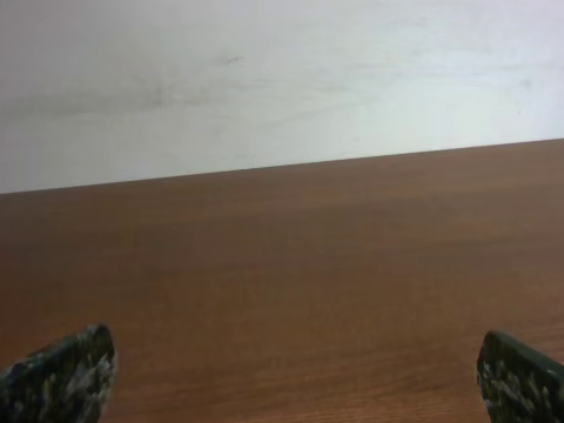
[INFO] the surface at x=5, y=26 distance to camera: 20.4 inches.
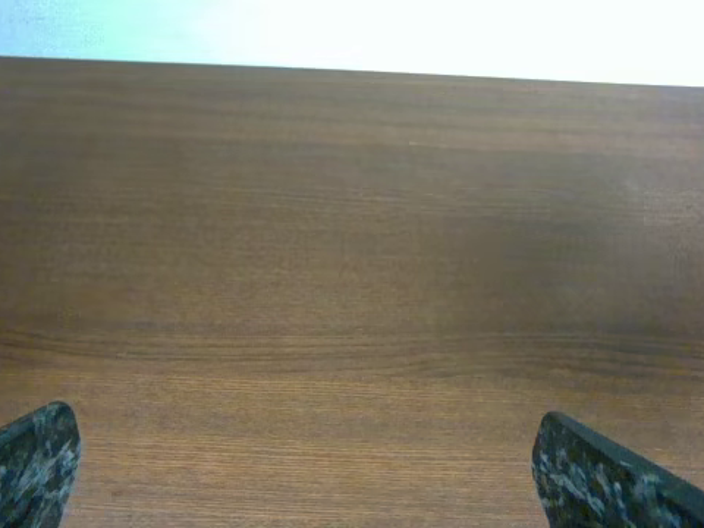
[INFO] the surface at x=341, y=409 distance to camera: 13.9 inches.
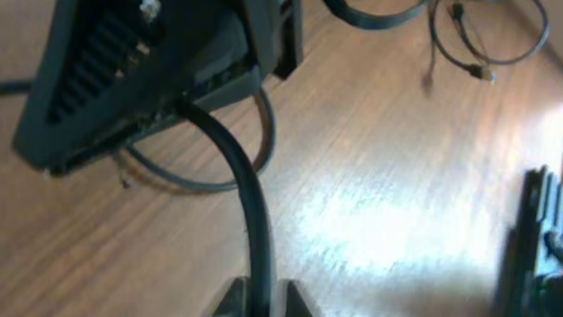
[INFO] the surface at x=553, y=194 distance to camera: 21.0 inches.
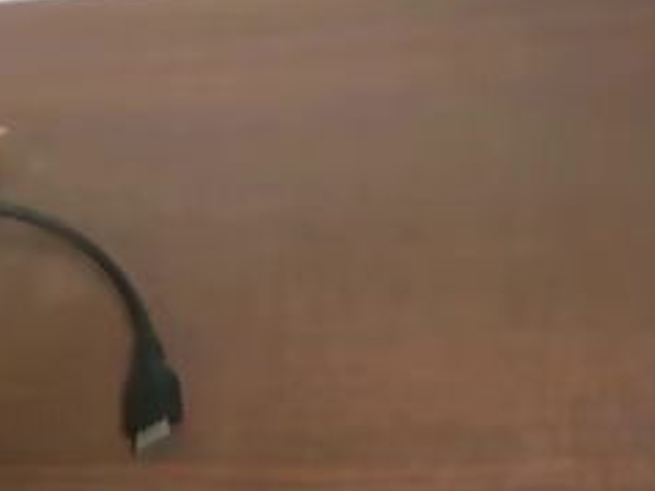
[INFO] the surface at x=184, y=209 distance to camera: 16.4 inches.
